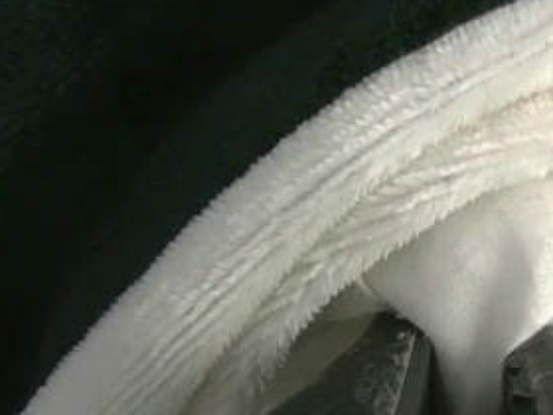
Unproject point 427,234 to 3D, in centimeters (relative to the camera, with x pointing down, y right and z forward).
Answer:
(0.4, 2.1, 11.5)

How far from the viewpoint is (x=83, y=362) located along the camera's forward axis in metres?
0.11

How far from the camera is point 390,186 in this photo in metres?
0.11

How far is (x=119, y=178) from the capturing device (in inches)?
5.21

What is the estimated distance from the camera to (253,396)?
11.2cm

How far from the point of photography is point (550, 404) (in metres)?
0.08

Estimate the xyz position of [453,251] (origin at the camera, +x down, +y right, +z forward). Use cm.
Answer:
(0.6, 2.4, 11.3)

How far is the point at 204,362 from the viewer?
0.11 meters

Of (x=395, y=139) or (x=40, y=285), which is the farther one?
(x=40, y=285)

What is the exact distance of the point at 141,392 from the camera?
10.8 centimetres

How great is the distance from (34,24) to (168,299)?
50 mm

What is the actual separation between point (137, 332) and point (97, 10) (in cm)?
5.0

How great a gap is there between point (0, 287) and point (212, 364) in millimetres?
40

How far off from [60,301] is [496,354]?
63 millimetres

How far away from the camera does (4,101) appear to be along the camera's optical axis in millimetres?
132

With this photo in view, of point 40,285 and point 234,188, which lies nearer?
point 234,188

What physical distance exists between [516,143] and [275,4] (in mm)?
41

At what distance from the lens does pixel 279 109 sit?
0.366ft

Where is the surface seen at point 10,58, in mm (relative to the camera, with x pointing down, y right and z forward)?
(-21, -37, 133)

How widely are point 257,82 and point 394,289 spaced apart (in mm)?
33
